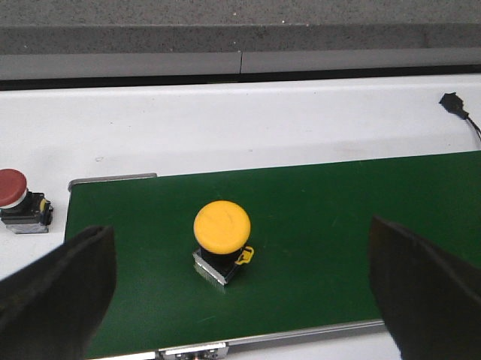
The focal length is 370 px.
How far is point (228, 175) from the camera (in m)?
0.351
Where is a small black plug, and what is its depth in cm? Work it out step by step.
Position in the image: (452, 101)
Endpoints: (444, 95), (467, 118)
Span in the image = sqrt((467 - 444)^2 + (118 - 95)^2) = 33 px
Actual span ≈ 4.2 cm
Distance from the camera = focal length * actual span / span in the image = 370 * 4.2 / 33 = 47.1 cm
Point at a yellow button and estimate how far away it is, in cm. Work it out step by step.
Position in the image: (221, 223)
Endpoints: (194, 227), (249, 227)
Span in the image = 249 - 194 = 55 px
Actual span ≈ 4.0 cm
Distance from the camera = focal length * actual span / span in the image = 370 * 4.0 / 55 = 26.9 cm
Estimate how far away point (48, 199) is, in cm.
39.9
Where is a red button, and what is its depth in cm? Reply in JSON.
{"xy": [12, 179], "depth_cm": 32.7}
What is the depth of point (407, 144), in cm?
47.2
